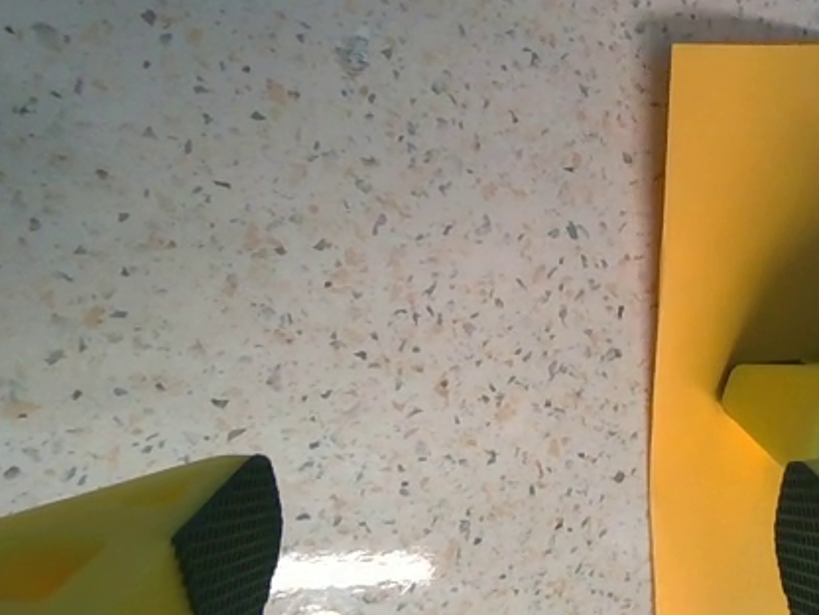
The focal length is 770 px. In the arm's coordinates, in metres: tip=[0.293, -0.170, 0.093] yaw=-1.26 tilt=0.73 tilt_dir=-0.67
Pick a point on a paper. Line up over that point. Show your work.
Paper: pixel (755, 239)
Spot straight below the gripper: (291, 346)
Error right in the picture ~ 0.145 m
Error up in the picture ~ 0.013 m
Picture right, in the arm's axes = (cos(yaw), sin(yaw)) = (cos(-1.26), sin(-1.26)) = (0.306, -0.952)
Picture up, in the arm's axes = (-sin(yaw), cos(yaw)) = (0.952, 0.306)
Move = error right * picture right + error up * picture up = 0.145 * (0.306, -0.952) + 0.013 * (0.952, 0.306) = (0.057, -0.134) m
Goal = tip + move = (0.293, -0.170) + (0.057, -0.134) = (0.350, -0.304) m
Length of the move = sqrt(0.057**2 + (-0.134)**2) = 0.146 m
Lined up to begin with (within 0.02 m)? 0.146 >= 0.02, so no
